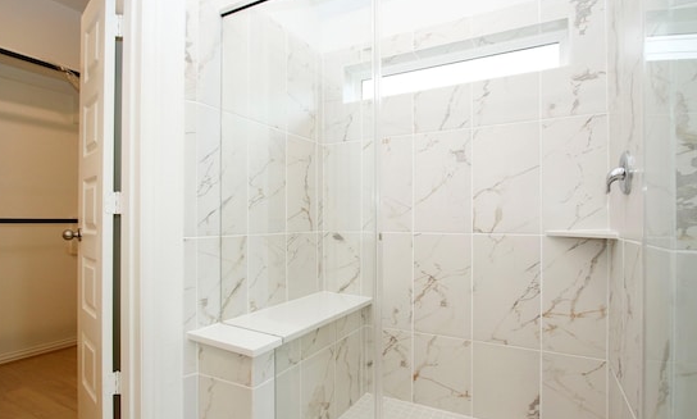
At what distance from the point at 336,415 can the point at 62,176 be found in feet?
8.76

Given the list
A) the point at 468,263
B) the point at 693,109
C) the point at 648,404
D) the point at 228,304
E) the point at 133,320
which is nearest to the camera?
the point at 693,109

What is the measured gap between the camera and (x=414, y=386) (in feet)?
6.17

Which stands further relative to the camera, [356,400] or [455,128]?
[455,128]

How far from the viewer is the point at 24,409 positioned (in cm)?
166

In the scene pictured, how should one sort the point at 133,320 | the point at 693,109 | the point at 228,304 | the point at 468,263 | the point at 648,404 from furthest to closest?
the point at 468,263 > the point at 228,304 > the point at 133,320 > the point at 648,404 > the point at 693,109

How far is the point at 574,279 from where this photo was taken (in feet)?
5.27

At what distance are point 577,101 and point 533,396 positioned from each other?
131 cm

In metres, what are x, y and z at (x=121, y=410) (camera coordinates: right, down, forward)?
(-0.86, 0.76, 1.30)

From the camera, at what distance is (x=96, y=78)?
1419 mm

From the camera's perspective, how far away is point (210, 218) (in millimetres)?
1461

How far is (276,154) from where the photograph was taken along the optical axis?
1.47 meters

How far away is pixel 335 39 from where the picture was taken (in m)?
1.31

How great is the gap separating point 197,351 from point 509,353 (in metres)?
1.38

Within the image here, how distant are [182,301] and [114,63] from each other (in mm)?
949

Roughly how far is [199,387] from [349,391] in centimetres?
60

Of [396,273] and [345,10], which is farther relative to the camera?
[396,273]

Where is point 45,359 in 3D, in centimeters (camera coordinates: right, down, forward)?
(-207, 103, 235)

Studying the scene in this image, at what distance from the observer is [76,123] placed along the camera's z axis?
8.83 feet

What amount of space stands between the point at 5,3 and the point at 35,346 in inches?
92.8

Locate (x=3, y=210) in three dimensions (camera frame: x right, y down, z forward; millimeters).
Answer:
(-2323, 9, 2309)

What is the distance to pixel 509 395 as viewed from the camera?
1701 mm

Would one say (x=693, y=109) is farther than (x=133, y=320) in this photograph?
No
